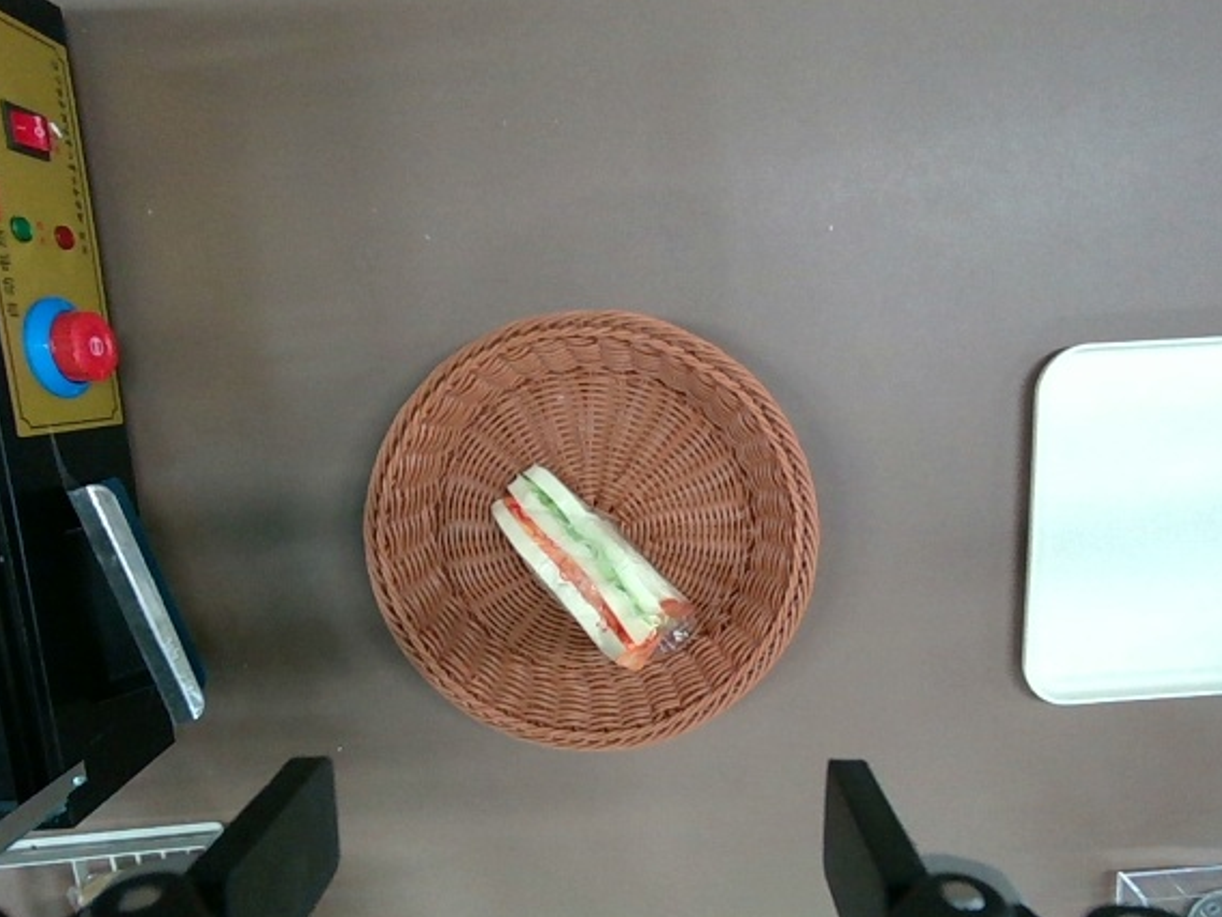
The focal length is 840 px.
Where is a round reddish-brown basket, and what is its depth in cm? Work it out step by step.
Location: (439, 442)
Opposite edges: (364, 530), (818, 530)
Apparent span = 818 - 364 = 454 px
Real span ≈ 29.3 cm
Distance from the camera = focal length · real span / apparent span = 840 · 29.3 / 454 = 54.2 cm
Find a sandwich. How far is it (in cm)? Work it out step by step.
Location: (594, 562)
Opposite edges: (559, 600), (620, 539)
Apparent span = √((620 - 559)² + (600 - 539)²) = 86 px
Real span ≈ 5.2 cm
Distance from the camera = focal length · real span / apparent span = 840 · 5.2 / 86 = 50.8 cm
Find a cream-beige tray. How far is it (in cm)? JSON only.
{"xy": [1182, 515], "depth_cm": 59.6}
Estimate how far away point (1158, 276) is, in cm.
56.1
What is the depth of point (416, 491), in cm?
55.5
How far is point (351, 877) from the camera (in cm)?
65.4
